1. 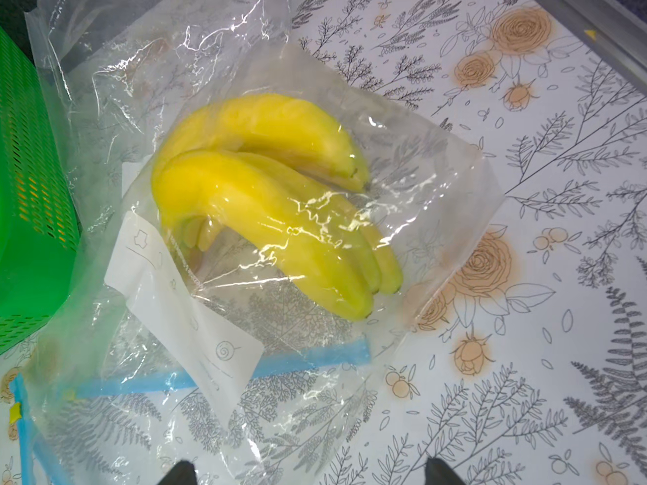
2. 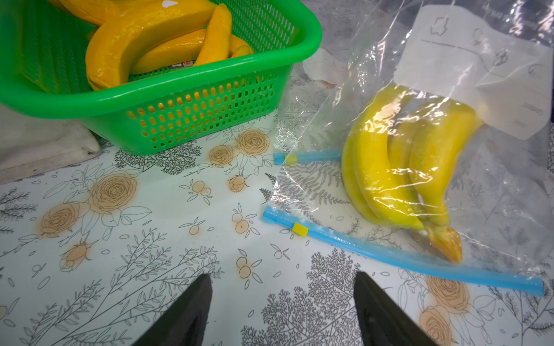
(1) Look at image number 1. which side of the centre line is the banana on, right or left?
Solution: left
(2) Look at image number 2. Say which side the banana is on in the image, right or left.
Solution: right
